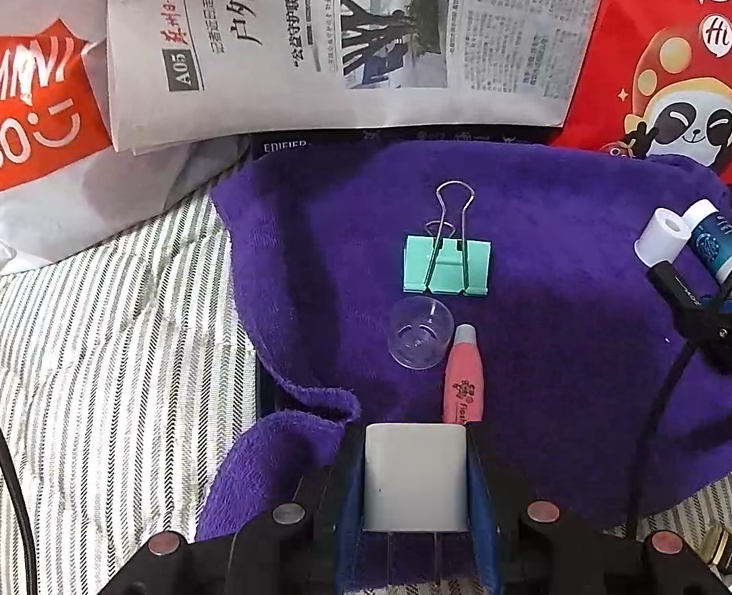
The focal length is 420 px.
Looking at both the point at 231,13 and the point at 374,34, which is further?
the point at 374,34

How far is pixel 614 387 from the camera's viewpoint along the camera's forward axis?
0.168 metres

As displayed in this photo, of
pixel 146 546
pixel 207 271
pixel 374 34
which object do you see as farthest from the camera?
pixel 207 271

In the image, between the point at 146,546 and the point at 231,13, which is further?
the point at 231,13

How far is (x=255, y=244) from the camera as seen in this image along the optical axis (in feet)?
0.583

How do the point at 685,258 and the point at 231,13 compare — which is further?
the point at 685,258

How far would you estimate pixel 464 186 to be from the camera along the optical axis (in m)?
0.234

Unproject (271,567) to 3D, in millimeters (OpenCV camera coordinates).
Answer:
(-18, 47, 61)

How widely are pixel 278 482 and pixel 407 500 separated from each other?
0.046 meters

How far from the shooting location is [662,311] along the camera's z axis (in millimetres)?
197

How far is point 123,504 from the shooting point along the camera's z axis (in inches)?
5.49

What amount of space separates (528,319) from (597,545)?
0.142m

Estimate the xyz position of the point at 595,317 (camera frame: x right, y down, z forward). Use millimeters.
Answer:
(119, 9, 193)

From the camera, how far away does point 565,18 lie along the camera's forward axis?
7.24 inches

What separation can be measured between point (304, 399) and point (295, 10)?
0.173m

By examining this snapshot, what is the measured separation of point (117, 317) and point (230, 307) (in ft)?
0.223

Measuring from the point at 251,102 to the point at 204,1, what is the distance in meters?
0.056

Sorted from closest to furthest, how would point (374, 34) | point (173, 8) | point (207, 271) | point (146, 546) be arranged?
1. point (146, 546)
2. point (173, 8)
3. point (374, 34)
4. point (207, 271)

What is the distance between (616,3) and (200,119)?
0.238 m

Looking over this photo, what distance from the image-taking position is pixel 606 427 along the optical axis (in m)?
0.156

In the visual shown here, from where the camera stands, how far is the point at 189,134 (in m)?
0.134

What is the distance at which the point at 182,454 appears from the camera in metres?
0.156

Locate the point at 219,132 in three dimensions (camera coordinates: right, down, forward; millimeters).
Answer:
(-58, -64, 145)
